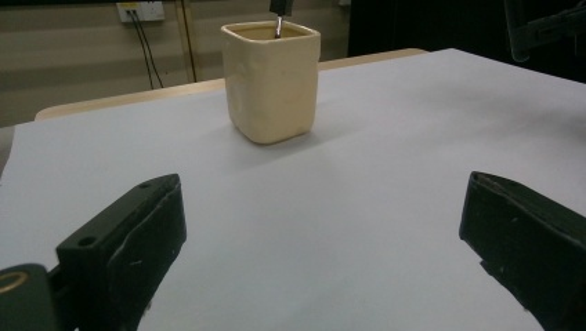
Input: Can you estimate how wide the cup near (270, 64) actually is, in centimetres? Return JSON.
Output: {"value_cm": 9.5}
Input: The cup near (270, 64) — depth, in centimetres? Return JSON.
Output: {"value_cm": 26.7}
